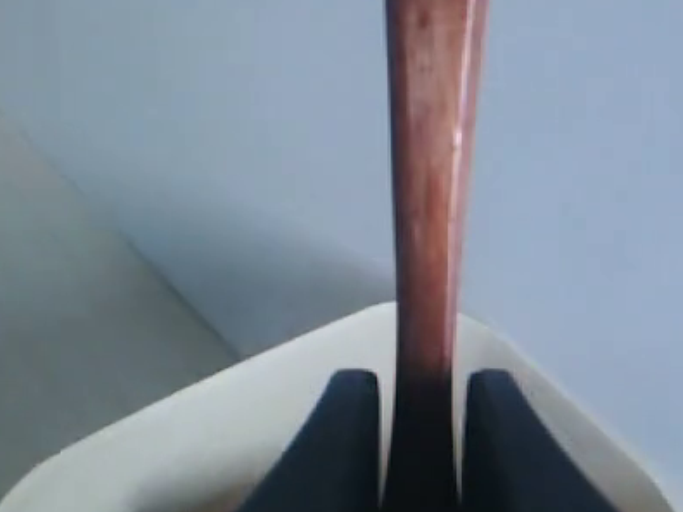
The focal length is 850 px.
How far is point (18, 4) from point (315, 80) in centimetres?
26.7

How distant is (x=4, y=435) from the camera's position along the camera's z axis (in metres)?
0.45

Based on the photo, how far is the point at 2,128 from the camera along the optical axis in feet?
2.03

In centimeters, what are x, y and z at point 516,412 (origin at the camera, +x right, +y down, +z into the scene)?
(2.1, 1.9, 10.2)

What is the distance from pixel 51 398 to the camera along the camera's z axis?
0.47m

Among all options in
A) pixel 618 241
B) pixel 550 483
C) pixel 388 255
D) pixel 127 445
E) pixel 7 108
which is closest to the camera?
pixel 550 483

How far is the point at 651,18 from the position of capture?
307 mm

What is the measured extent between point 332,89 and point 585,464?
0.21 m

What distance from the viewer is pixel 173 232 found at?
539 millimetres

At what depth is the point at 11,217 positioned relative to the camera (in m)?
0.56

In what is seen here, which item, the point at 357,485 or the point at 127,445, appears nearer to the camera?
the point at 357,485

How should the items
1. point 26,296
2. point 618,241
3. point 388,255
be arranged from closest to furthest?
point 618,241 → point 388,255 → point 26,296

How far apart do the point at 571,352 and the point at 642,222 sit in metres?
0.07

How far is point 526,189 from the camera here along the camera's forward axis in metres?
0.36

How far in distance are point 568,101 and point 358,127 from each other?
0.376 feet

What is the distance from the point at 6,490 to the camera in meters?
0.42

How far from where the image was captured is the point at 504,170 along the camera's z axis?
36.9 centimetres

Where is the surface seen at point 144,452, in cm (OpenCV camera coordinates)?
(-6.9, 6.9, 31.5)

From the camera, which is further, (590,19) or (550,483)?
(590,19)

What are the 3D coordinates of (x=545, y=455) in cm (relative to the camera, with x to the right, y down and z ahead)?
(2.2, 2.1, 9.2)

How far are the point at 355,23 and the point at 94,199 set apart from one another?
26.2 centimetres

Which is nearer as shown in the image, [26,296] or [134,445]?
[134,445]

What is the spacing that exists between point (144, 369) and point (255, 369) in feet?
0.59
